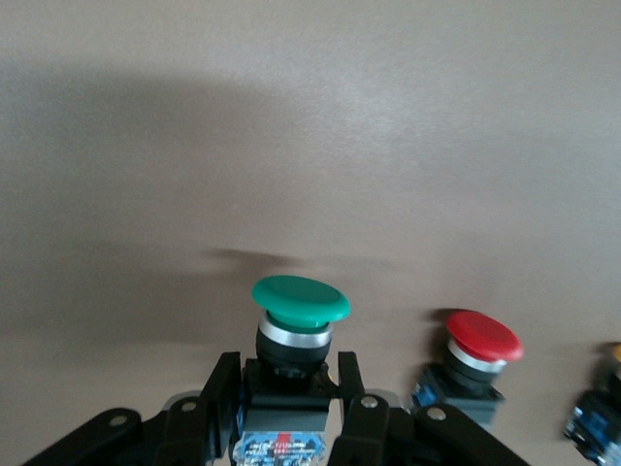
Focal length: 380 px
Suppose this photo were printed on window glass so it reads correctly from indoors. Seen from outdoors, is the green-capped button at pixel (303, 303) to the left or right of the red-capped button at pixel (479, 335)?
Answer: Right
From the viewpoint of someone looking out from the camera, is the red-capped button at pixel (479, 335) on their right or left?
Answer: Right
